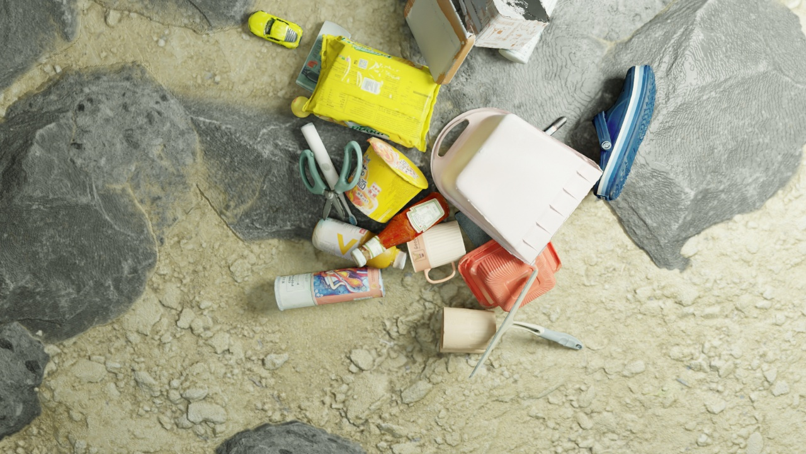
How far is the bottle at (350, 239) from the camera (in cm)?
113.7
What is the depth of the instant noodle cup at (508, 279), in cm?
112.0
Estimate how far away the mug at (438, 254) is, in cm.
113.8
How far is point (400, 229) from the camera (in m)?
1.057
